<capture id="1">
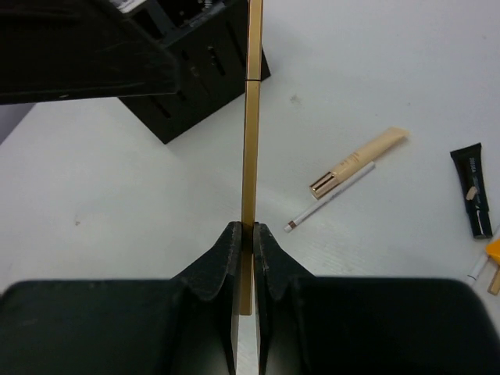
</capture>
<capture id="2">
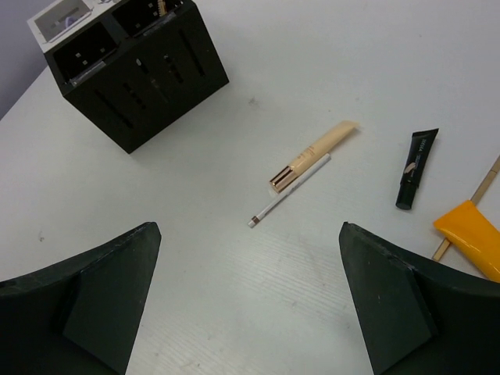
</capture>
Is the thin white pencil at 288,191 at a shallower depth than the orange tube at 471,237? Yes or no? no
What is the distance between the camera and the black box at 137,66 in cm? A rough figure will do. approximately 37 cm
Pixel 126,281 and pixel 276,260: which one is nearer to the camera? pixel 126,281
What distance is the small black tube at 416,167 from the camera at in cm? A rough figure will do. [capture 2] approximately 32 cm
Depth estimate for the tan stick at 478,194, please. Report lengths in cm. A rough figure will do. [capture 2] approximately 30 cm
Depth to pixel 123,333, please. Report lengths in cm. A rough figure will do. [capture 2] approximately 11 cm
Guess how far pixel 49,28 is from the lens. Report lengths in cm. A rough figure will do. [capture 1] approximately 9 cm
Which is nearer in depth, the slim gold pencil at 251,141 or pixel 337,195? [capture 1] the slim gold pencil at 251,141
